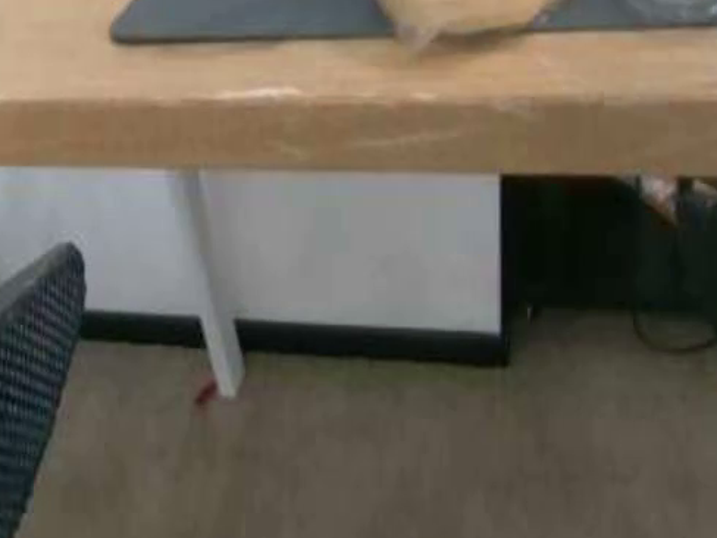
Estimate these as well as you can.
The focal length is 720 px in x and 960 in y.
whether pixel x=451, y=385 is farther from the viewer than pixel x=547, y=535
Answer in JSON. Answer: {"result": true}
How much distance separates the camera from pixel x=559, y=140, in millimetres? No need to be exact. Answer in JSON. Answer: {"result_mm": 223}
what is distance of pixel x=282, y=294 to the camera
Use millimetres. No need to be exact. Answer in JSON. Answer: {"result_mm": 1137}
2000 mm — is pixel x=272, y=213 closer than that to the camera? Answer in JSON. Answer: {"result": true}
depth of pixel x=656, y=319
Use millimetres. No need to be exact. Answer in JSON. Answer: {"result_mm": 1146}
